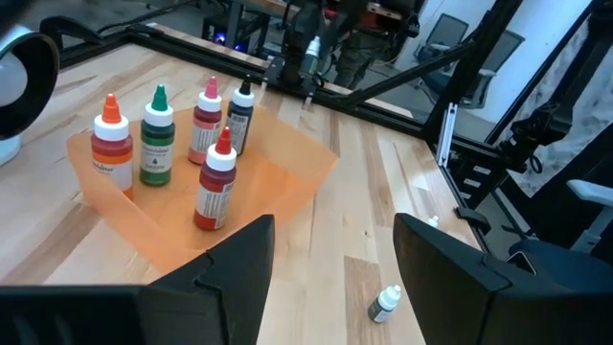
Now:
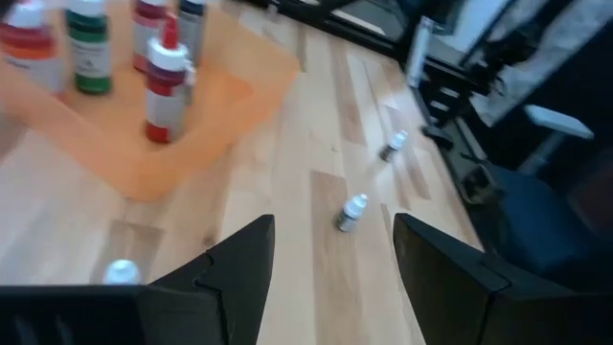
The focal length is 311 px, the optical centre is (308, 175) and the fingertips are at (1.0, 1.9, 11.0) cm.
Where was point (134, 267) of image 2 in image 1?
out of view
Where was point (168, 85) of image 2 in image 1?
[219, 183]
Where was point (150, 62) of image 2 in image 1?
[206, 164]
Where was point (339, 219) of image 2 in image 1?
[373, 310]
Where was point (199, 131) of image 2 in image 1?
[243, 218]
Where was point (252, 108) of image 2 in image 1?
[290, 198]
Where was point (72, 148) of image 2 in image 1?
[133, 237]
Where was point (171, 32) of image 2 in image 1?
[226, 140]
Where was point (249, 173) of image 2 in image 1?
[286, 260]
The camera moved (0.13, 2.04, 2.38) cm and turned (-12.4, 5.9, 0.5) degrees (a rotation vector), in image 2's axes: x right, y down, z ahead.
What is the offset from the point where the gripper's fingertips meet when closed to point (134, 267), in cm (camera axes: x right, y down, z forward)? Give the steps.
Match in image 1: out of view, so can't triangulate
Estimated depth ~ 19.1 cm
Right of the camera = (x - centre x) * depth / focal length = (134 - 308) * 19.1 / 311 = -10.7 cm
Down from the camera = (y - centre y) * depth / focal length = (267 - 175) * 19.1 / 311 = 5.7 cm
Offset = (right, down, depth) - fingertips = (-10.7, 5.7, 19.1) - (1.0, 1.9, 11.0) = (-11.7, 3.8, 8.1) cm
Between the fingers? no
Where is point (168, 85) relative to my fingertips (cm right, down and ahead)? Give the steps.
Match in image 1: (219, 183)
Lens distortion: small
With the camera's turn undone = (219, 183) rotated by (12.4, -5.9, -0.5) degrees = (181, 115)
Disparity in y = 115 - 85 = 30 px
Pixels from centre = 115 - 175 = -60 px
Depth = (focal length * move down - pixels from centre * move ahead) / disparity = (311 * 2.04 - (-60) * 2.38) / 30 = (634.44 - (-142.8)) / 30 = 777.24 / 30 = 25.9 cm
Right of the camera = (x - centre x) * depth / focal length = (168 - 308) * 25.9 / 311 = -11.7 cm
Down from the camera = (y - centre y) * depth / focal length = (85 - 175) * 25.9 / 311 = -7.5 cm
Offset = (right, down, depth) - fingertips = (-11.7, -7.5, 25.9) - (1.0, 1.9, 11.0) = (-12.7, -9.4, 14.9) cm
Between the fingers? no
